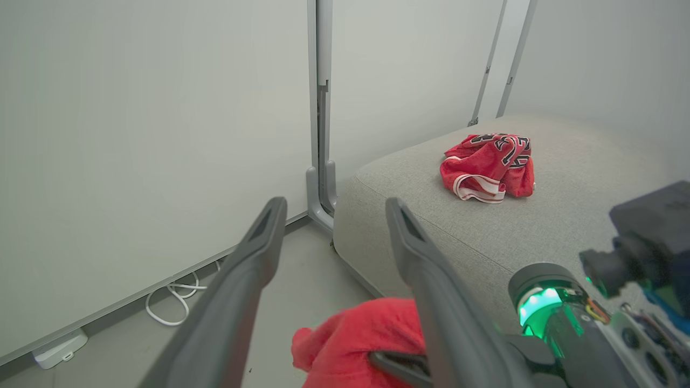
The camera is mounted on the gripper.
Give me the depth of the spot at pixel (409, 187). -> Approx. 20.8 inches
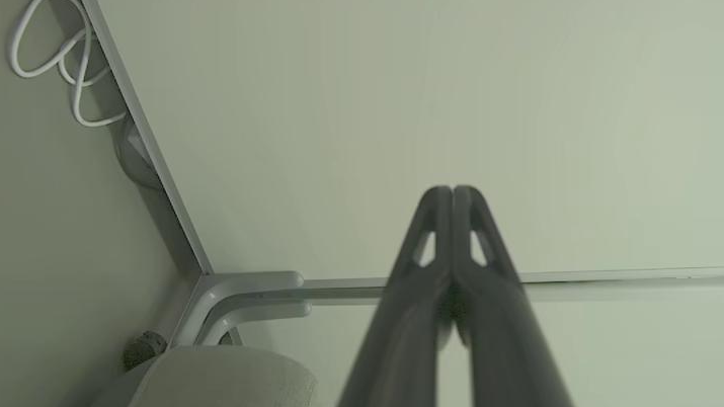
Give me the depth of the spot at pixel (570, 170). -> Approx. 28.8 inches
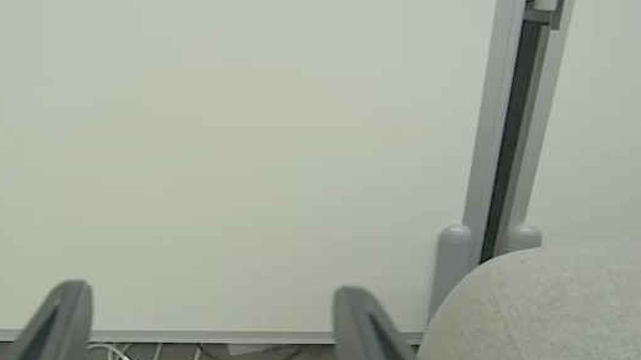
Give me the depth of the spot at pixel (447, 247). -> Approx. 30.7 inches
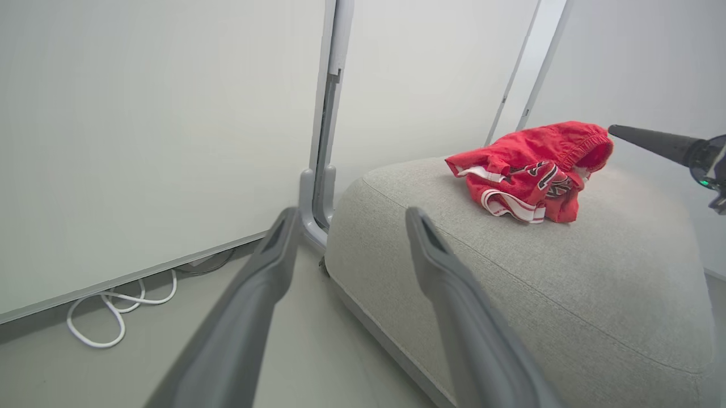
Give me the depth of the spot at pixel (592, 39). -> Approx. 41.7 inches
